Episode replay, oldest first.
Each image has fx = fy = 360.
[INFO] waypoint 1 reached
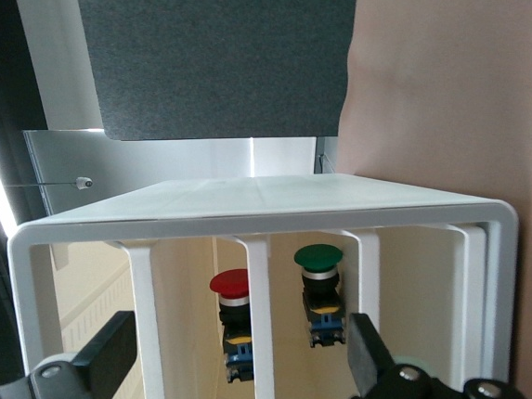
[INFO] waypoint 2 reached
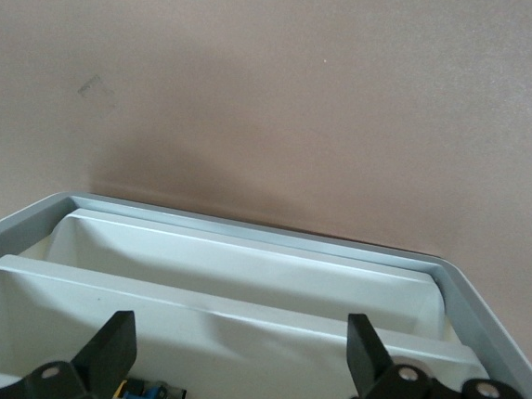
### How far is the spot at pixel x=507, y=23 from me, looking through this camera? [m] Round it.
0.19

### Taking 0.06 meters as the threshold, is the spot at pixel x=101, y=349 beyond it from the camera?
Yes

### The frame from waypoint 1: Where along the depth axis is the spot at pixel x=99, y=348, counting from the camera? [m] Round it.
0.12

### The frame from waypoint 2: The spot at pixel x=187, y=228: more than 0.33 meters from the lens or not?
No

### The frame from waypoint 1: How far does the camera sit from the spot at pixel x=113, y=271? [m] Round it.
0.31

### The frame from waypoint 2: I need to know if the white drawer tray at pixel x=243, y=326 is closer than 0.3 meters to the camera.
Yes

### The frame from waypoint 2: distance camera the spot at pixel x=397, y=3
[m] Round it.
0.20

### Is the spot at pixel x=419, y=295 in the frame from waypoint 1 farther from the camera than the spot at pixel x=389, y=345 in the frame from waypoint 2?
Yes

